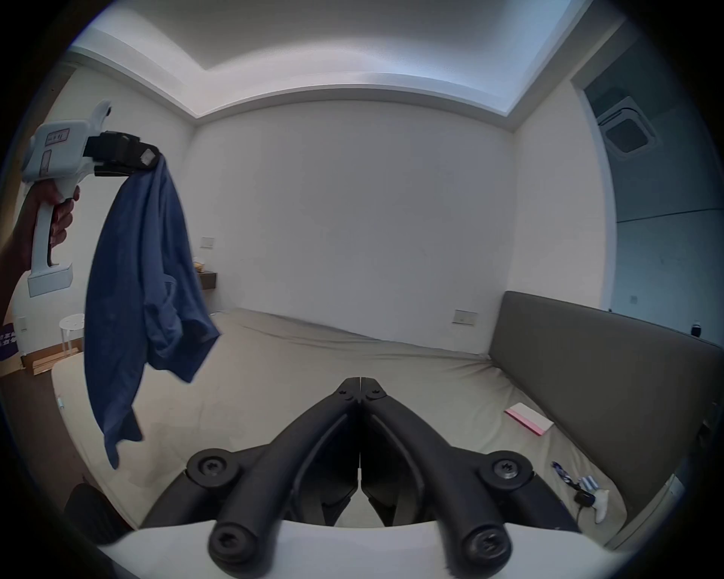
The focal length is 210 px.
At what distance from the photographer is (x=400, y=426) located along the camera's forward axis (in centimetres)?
6.8

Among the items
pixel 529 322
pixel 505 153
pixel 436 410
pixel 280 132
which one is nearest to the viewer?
pixel 436 410

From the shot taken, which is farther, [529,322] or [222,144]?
[222,144]

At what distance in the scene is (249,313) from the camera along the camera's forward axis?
1.474m

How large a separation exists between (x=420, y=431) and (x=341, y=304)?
4.706ft

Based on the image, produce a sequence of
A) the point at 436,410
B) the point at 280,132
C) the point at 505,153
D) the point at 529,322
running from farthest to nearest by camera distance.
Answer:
the point at 280,132 > the point at 505,153 > the point at 529,322 > the point at 436,410

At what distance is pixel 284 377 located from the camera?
787mm

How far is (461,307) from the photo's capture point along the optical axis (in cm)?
139.4

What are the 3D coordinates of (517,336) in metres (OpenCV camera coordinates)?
(0.916, 0.274, 1.030)

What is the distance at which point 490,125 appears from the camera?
3.988ft

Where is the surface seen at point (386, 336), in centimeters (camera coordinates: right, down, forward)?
(17.2, 32.4, 147.1)

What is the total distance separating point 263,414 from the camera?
21.58 inches

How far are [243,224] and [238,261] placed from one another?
305mm

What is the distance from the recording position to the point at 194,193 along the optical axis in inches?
61.46

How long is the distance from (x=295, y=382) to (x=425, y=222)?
4.056ft

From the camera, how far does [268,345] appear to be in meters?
1.041

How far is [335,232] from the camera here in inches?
56.90

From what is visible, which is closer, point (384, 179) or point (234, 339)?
point (234, 339)

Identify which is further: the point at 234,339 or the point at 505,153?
the point at 505,153

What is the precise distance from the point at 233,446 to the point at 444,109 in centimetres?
226.7

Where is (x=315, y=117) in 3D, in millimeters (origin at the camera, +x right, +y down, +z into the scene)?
(-385, -1436, 1373)

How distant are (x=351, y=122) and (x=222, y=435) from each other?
1978mm

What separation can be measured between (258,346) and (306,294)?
58.4 cm
